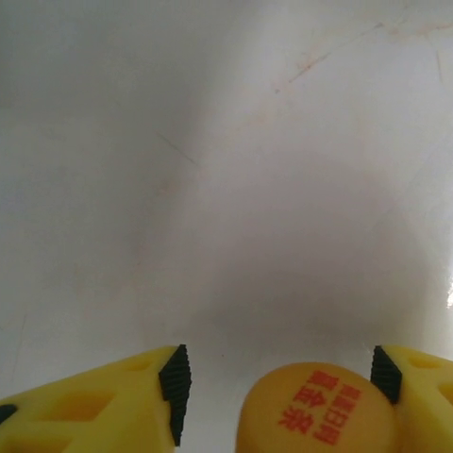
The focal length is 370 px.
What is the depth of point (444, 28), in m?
0.075
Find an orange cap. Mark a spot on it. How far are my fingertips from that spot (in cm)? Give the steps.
Where the fingertips would meet: at (279, 364), depth ≈ 9.4 cm
Orange cap: at (303, 408), depth ≈ 6.3 cm
Forward = object depth − fingertip depth = 6.3 − 9.4 = -3.1 cm
Right of the fingertips ≈ 0.4 cm
Down from the fingertips ≈ -0.4 cm
Distance = √(forward² + right² + down²) = √((-3.1)² + 0.4² + (-0.4)²) = 3.2 cm
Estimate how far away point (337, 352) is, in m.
0.102
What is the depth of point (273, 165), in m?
0.089
